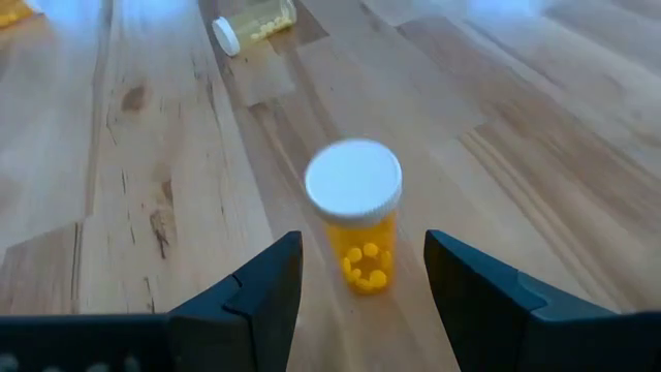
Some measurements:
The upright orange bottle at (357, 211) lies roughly 2.9 cm from the fingertips.
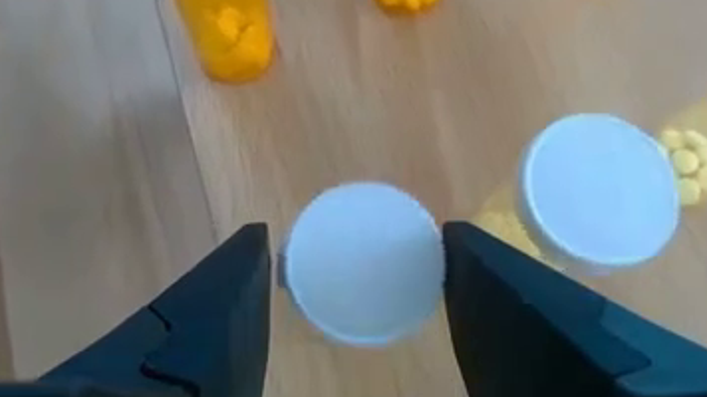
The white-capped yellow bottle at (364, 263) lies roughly 0.7 cm from the fingertips.
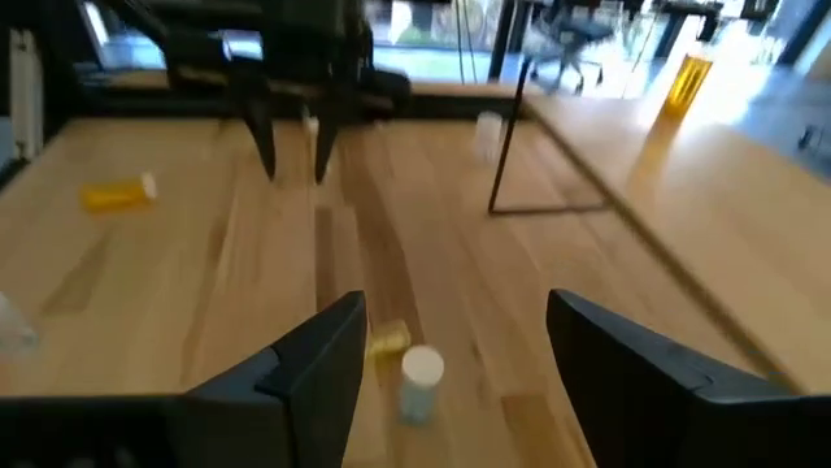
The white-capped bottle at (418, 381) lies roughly 16.4 cm from the fingertips.
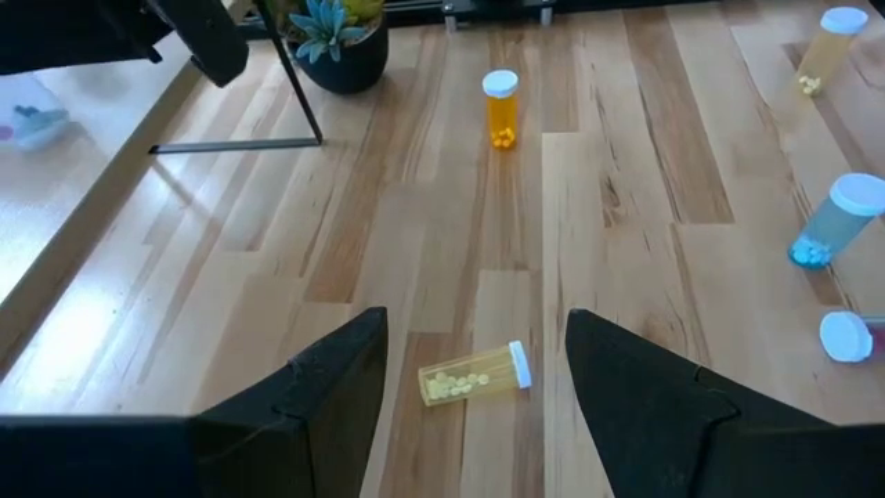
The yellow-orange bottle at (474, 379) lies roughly 17.6 cm from the fingertips.
